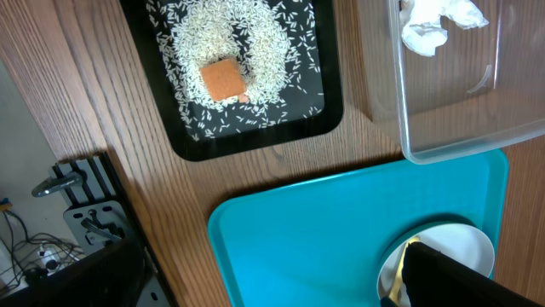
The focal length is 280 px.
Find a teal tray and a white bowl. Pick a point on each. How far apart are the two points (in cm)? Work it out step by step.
Teal tray: pixel (303, 234), depth ~ 39.3 cm
White bowl: pixel (458, 240), depth ~ 41.4 cm
Offset in the image plane ~ 23.8 cm
Depth offset = 41.4 - 39.3 = 2.1 cm
Total distance = sqrt(offset in the image plane**2 + depth offset**2) = sqrt(23.8**2 + 2.1**2) = 23.9 cm
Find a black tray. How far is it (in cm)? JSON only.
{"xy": [203, 149], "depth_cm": 32.5}
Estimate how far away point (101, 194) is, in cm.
32.2
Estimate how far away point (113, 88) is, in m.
0.300
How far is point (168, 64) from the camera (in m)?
0.293
